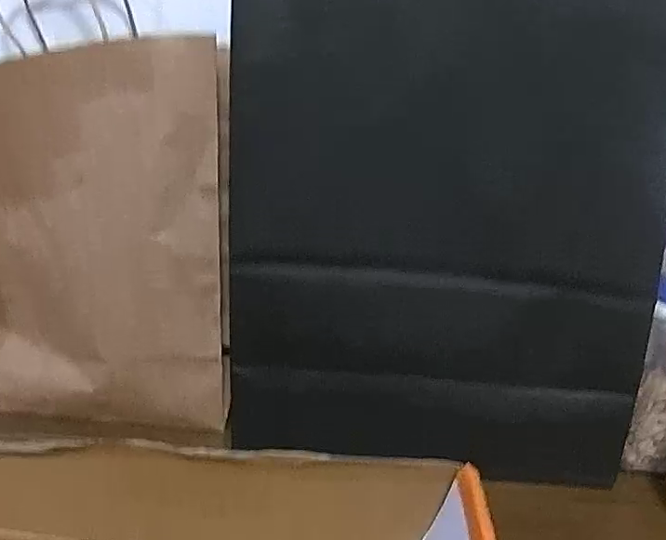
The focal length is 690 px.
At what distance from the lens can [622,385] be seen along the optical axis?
0.39m

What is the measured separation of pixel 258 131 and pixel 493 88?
12.9cm

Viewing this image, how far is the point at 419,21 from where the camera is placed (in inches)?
14.08

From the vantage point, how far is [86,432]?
439mm

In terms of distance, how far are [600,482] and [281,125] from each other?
0.29 meters

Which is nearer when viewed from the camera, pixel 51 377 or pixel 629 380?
pixel 629 380

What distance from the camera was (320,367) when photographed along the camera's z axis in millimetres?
406

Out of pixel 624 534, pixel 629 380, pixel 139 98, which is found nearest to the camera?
pixel 624 534

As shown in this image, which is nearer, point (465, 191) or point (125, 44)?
point (465, 191)

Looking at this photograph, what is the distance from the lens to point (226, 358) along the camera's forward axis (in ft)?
1.51

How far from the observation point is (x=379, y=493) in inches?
11.97

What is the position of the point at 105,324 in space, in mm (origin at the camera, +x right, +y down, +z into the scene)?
(-151, 33, 446)

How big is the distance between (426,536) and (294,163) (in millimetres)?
208

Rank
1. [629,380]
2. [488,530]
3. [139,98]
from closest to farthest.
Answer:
[488,530] → [629,380] → [139,98]

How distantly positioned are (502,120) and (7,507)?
13.21 inches

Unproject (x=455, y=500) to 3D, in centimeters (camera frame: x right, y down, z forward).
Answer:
(5.5, 9.9, 28.8)

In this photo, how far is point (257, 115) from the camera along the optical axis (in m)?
0.38

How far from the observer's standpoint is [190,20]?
46.4 centimetres

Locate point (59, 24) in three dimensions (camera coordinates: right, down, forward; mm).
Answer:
(-192, -194, 466)

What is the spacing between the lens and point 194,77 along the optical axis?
0.43m

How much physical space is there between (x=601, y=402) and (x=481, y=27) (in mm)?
229

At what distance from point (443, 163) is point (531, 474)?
0.20 metres

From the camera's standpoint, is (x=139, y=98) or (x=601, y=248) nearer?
(x=601, y=248)
